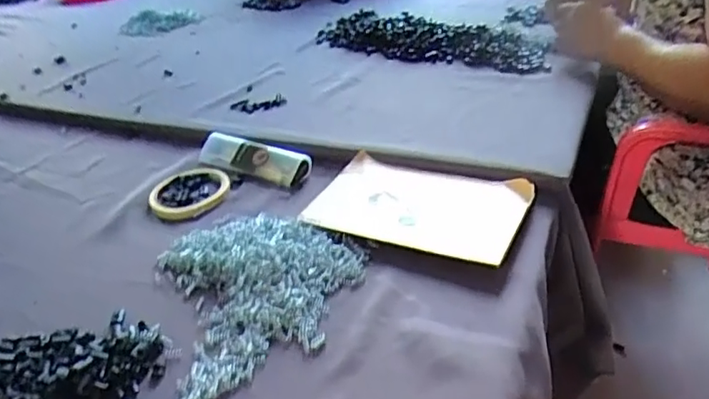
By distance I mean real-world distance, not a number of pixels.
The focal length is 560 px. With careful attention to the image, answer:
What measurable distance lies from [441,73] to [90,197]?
0.57 meters

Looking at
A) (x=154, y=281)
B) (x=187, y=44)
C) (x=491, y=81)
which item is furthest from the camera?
(x=187, y=44)

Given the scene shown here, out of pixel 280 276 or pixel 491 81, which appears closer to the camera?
pixel 280 276

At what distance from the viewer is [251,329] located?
17.85 inches

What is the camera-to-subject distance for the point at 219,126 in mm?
805

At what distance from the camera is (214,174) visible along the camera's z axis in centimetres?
70.6

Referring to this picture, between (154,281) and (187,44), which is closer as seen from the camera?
(154,281)

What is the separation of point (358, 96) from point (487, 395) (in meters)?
0.57

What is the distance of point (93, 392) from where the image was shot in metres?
0.41

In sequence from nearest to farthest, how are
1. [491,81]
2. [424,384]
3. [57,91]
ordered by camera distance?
[424,384] → [491,81] → [57,91]

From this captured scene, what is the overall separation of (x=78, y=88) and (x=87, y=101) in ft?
0.18

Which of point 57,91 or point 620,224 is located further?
point 57,91

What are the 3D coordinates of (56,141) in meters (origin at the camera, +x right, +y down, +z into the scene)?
(-0.447, -0.087, 0.845)

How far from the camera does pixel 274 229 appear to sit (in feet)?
1.87

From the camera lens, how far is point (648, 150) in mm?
840

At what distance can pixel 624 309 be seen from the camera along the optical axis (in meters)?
1.36

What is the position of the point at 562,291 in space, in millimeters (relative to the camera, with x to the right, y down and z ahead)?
(237, 105, 645)

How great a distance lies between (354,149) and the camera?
0.72 metres

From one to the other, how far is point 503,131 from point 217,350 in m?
0.57

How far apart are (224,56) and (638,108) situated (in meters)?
0.90

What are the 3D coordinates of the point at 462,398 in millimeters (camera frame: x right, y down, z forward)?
(76, 140, 398)

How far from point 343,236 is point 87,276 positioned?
0.26 m

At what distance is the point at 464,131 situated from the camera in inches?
33.49
